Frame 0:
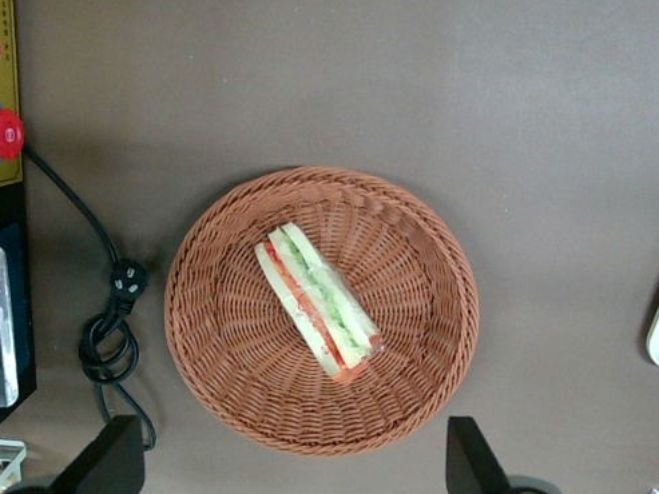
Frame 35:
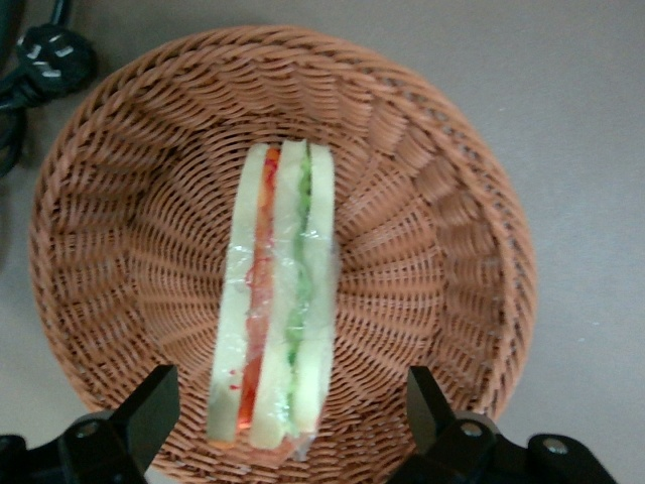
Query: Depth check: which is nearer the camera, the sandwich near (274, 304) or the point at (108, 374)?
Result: The sandwich near (274, 304).
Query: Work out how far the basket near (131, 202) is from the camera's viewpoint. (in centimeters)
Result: 25.7 cm.
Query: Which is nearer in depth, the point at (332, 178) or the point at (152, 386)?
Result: The point at (152, 386).
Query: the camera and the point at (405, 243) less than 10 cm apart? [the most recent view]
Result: No.
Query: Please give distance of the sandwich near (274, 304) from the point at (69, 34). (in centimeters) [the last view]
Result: 20.8 cm.
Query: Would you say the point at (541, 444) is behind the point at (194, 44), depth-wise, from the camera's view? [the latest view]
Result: No.
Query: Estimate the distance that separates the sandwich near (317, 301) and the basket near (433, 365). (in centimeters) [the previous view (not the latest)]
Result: 15.7 cm.
